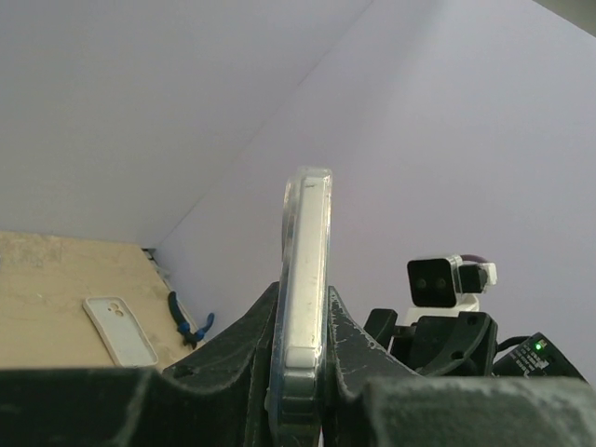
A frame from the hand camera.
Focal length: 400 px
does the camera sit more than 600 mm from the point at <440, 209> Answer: yep
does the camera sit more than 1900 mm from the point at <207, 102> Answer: nope
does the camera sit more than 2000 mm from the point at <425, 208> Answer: nope
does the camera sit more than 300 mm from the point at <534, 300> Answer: yep
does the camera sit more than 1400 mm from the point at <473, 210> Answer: nope
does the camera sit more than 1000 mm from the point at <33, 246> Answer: nope
